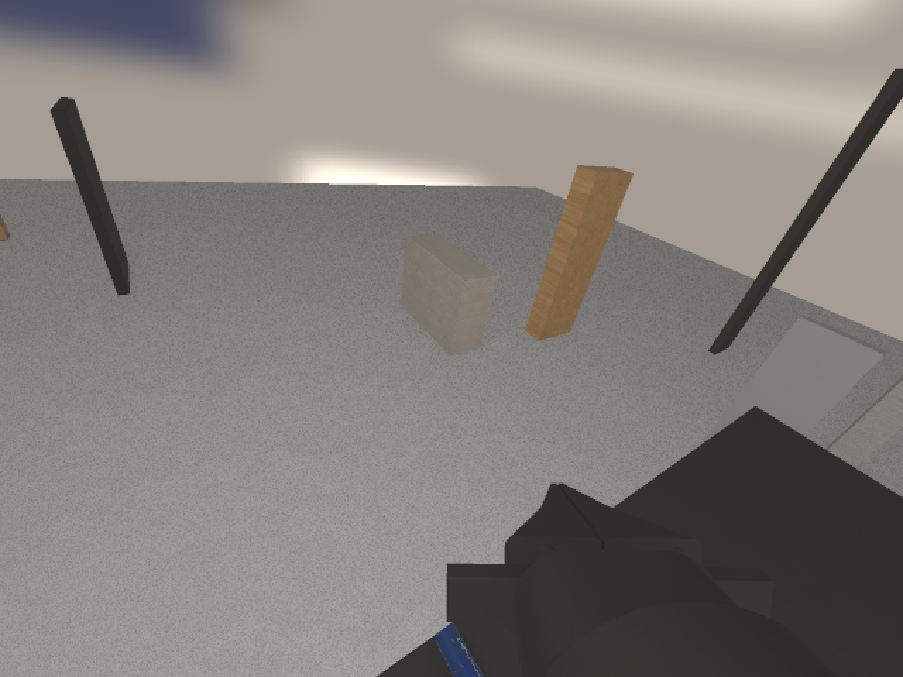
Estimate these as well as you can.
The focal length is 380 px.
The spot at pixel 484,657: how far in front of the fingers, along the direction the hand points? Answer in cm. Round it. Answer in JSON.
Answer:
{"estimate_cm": 13}
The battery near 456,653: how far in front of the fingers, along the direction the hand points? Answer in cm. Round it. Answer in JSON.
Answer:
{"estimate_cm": 12}
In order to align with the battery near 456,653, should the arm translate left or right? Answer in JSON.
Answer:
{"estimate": "left"}
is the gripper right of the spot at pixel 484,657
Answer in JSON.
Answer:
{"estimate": true}
